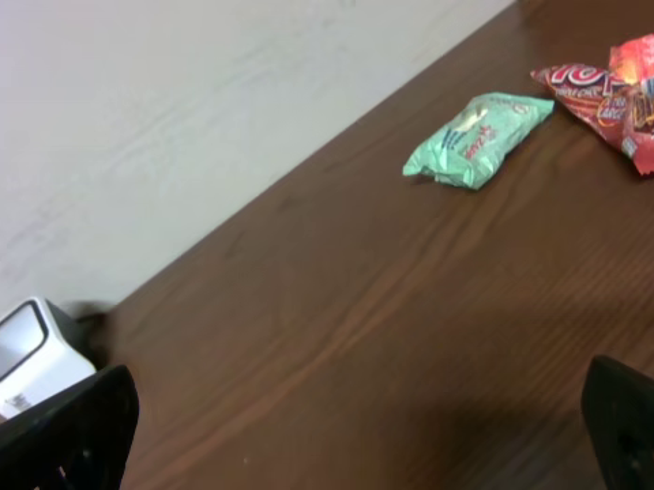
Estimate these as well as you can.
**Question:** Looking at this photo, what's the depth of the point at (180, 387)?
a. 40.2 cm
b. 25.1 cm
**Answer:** a. 40.2 cm

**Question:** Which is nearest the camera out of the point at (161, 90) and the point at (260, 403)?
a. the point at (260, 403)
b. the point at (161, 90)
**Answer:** a. the point at (260, 403)

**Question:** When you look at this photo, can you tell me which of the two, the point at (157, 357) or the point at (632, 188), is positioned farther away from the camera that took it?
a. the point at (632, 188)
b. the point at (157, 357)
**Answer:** b. the point at (157, 357)

